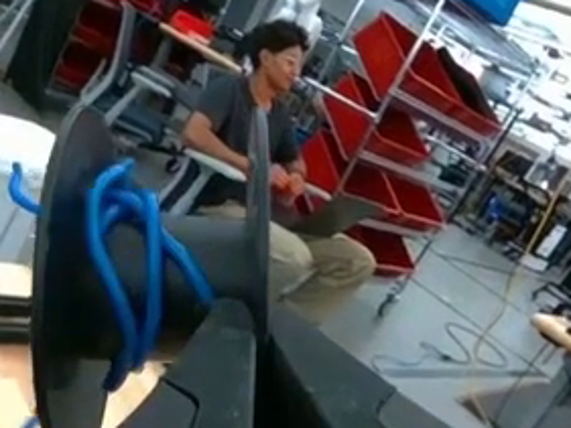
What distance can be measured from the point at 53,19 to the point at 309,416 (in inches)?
193.12

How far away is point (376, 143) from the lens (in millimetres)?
3313

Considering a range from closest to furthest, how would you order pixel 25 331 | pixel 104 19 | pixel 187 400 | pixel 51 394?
pixel 187 400 → pixel 51 394 → pixel 25 331 → pixel 104 19

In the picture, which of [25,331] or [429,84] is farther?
[429,84]

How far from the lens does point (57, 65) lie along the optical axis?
4433 millimetres

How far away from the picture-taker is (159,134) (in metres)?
3.876

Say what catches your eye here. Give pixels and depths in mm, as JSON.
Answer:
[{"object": "dark disc", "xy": [86, 305], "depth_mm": 112}]

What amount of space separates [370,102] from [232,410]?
3.308m

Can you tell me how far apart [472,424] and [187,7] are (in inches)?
130.94

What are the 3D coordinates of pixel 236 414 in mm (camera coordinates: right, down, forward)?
(-5, 21, 67)

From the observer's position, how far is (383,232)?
3851 millimetres

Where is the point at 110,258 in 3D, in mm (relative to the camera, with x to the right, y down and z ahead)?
(-32, 8, 115)

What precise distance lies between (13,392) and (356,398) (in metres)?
0.673

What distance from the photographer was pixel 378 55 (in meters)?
3.274

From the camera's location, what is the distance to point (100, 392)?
122mm

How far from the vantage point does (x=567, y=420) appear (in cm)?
264.2

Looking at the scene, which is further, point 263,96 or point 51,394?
point 263,96

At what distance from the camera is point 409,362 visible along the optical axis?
371.0 cm
